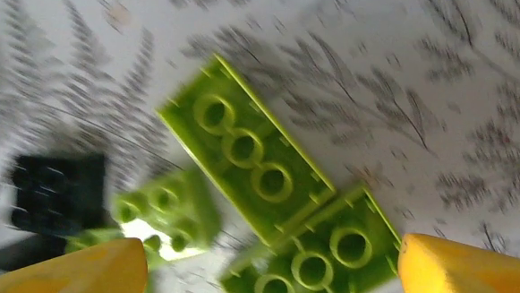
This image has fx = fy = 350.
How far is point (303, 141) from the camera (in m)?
0.14
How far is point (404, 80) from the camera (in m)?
0.14
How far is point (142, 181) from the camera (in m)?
0.15
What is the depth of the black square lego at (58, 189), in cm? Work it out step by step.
Actual span: about 3.1 cm
Edges: (58, 158), (58, 235)
Span in the image = 235 - 158 = 77 px
Depth = focal length * actual span / span in the image = 350 * 3.1 / 77 = 14.1 cm
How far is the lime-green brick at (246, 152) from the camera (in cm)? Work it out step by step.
Actual span: about 6.3 cm
Edges: (188, 84), (303, 219)
Span in the image = sqrt((303 - 188)^2 + (219 - 84)^2) = 177 px
Depth = focal length * actual span / span in the image = 350 * 6.3 / 177 = 12.5 cm
